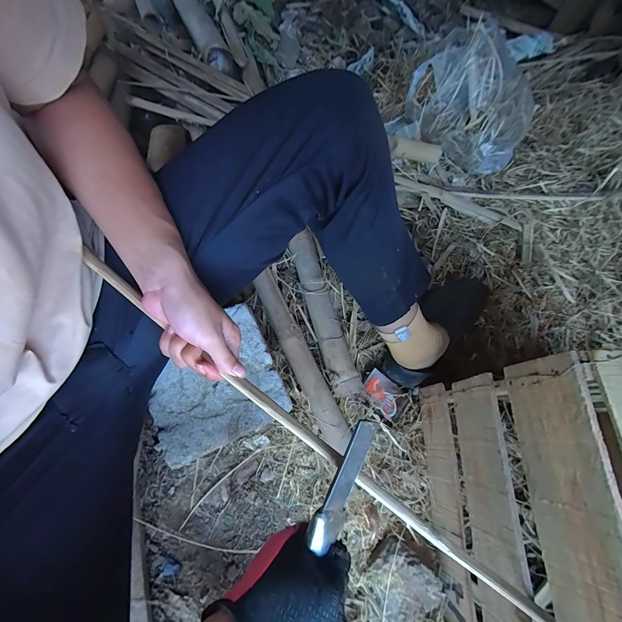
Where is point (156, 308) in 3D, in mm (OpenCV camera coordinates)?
(-152, -3, 289)

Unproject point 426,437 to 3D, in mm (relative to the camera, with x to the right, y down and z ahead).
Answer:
(216, 236, 549)

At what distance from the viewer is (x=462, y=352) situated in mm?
622

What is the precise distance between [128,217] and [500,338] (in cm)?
70.5

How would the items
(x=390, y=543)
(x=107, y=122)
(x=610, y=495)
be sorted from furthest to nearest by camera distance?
(x=390, y=543), (x=107, y=122), (x=610, y=495)

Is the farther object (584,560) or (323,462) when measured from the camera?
(323,462)

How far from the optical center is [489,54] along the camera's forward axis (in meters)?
0.639

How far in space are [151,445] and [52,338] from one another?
1.001 ft

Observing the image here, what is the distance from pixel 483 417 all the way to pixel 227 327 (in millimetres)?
345

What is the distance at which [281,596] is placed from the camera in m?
0.242

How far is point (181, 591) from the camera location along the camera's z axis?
1.445ft

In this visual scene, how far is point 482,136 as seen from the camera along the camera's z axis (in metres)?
0.681

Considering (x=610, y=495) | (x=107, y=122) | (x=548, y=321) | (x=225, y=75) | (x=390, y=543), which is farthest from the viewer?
(x=225, y=75)

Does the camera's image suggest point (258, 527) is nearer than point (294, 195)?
No

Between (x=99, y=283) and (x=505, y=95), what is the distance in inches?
36.66

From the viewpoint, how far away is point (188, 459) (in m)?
0.423

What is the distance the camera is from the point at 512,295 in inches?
27.19

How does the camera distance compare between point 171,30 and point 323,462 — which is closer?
point 323,462

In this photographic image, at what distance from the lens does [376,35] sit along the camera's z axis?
1.057m

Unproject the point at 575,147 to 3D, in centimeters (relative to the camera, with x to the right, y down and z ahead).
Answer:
(70.8, -43.7, 78.8)

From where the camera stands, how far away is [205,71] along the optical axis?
72.8 centimetres

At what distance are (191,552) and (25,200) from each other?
1.712 feet

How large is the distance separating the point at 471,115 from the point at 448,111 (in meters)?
0.058
